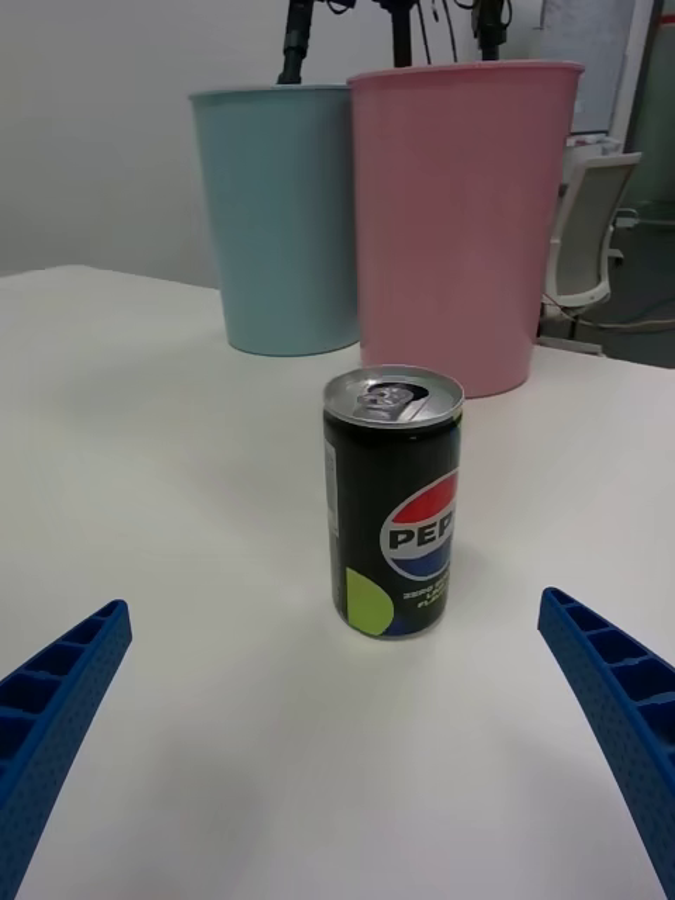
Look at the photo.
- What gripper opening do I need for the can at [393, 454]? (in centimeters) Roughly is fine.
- Around 5 centimeters.
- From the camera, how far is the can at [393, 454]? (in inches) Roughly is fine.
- Around 7 inches.
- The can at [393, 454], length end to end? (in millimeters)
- Around 112 millimeters.
